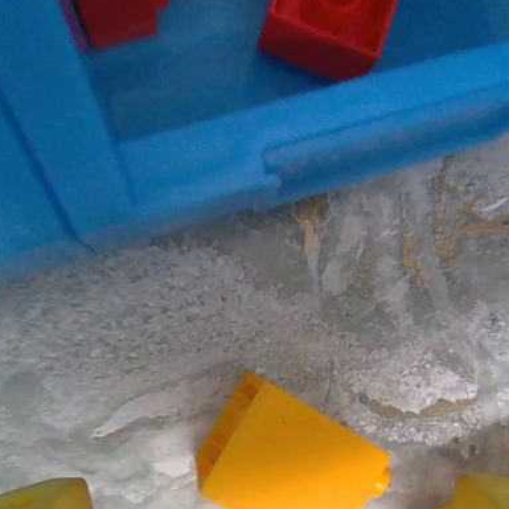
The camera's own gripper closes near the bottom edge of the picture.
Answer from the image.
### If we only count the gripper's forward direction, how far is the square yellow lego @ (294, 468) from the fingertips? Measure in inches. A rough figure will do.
1 inch

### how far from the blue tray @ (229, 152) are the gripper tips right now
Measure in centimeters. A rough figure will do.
7 centimeters

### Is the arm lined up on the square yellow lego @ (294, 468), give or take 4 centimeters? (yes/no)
Yes

